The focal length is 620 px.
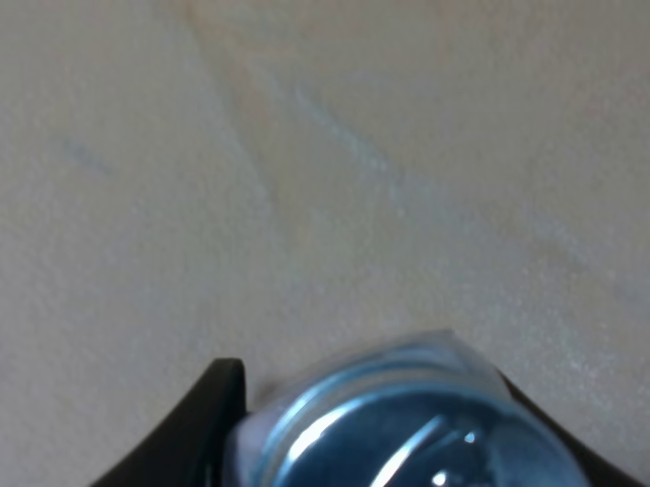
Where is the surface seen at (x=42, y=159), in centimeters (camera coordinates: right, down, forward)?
(-6.6, -2.0, 14.5)

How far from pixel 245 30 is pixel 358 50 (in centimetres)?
2.8

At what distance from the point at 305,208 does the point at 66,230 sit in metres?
0.055

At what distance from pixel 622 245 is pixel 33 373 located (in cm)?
13.9

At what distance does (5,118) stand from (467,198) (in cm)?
11.0

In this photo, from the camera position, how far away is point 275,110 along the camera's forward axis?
149 millimetres

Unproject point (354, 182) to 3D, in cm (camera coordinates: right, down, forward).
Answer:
(0.7, -1.5, 14.8)

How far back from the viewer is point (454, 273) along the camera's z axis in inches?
5.75

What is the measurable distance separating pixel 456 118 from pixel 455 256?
3.4 centimetres

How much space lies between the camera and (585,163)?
0.152m

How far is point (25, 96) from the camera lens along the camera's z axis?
0.481ft

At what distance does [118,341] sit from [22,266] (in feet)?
0.091

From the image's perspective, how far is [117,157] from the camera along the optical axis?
14.6 centimetres

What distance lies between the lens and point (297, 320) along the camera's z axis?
0.143 m

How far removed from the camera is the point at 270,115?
0.489 ft

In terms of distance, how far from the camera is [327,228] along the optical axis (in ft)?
0.479

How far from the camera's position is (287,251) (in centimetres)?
14.5

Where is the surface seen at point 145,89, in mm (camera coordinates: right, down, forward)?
(-43, -37, 148)
